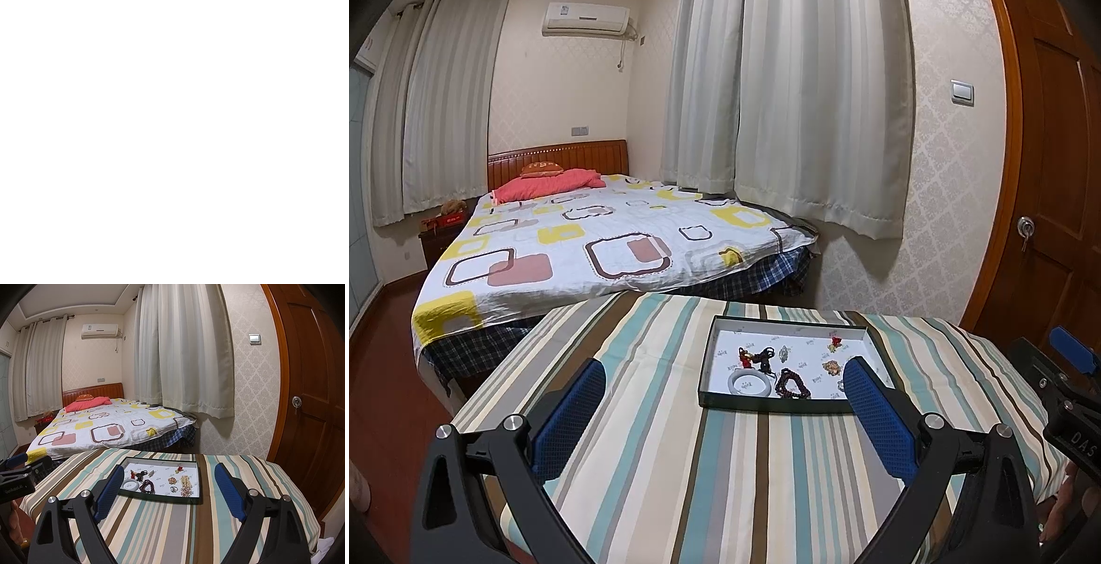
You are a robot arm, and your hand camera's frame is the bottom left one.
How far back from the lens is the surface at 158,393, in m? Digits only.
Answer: 1.543
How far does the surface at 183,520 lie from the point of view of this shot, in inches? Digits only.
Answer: 12.6
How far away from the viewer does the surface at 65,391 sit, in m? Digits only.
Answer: 2.010
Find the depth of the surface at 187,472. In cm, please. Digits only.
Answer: 53.7
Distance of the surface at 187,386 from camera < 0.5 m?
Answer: no
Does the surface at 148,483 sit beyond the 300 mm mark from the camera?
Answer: yes
